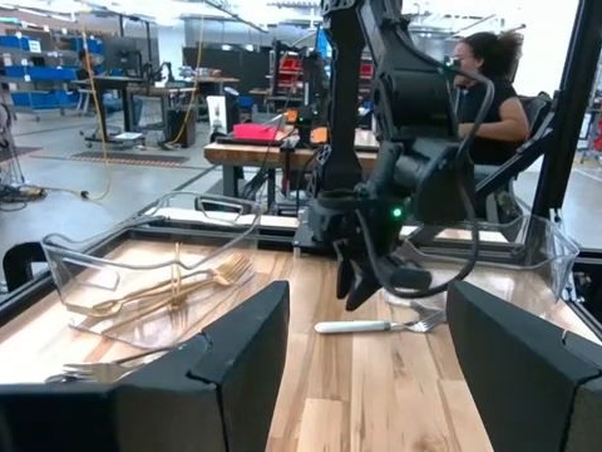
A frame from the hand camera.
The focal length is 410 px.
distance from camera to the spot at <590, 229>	3.138 m
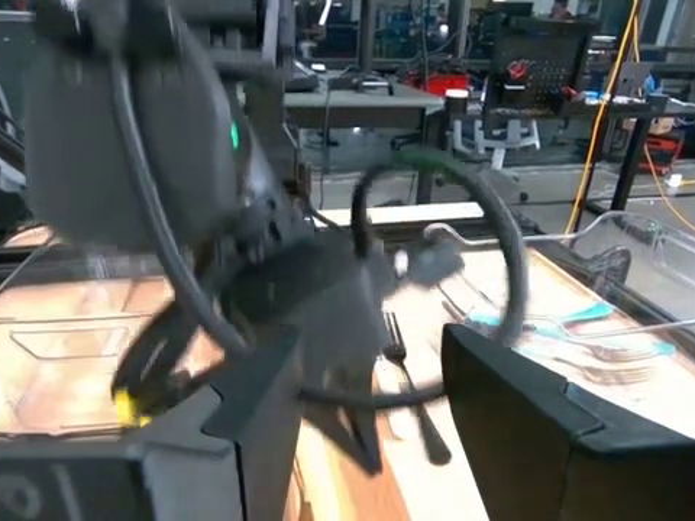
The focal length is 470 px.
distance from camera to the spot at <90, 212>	0.138 m
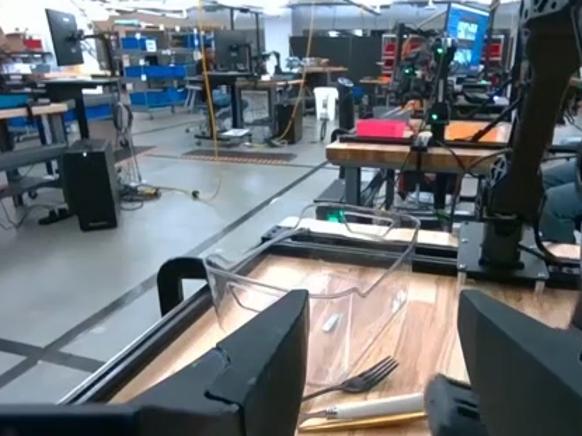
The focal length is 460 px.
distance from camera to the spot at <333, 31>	5.120 m
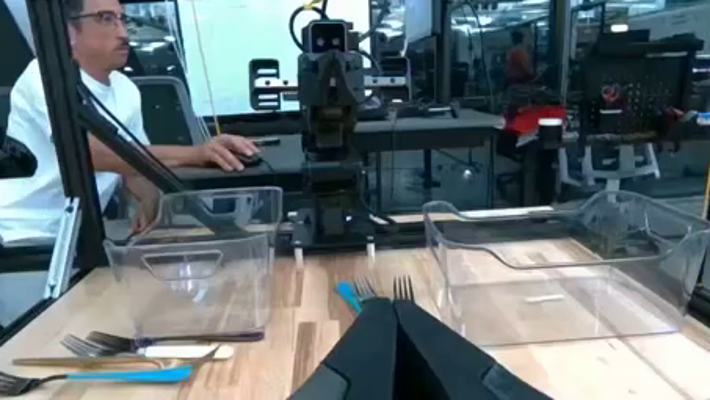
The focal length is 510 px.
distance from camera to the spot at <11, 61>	2.727 m
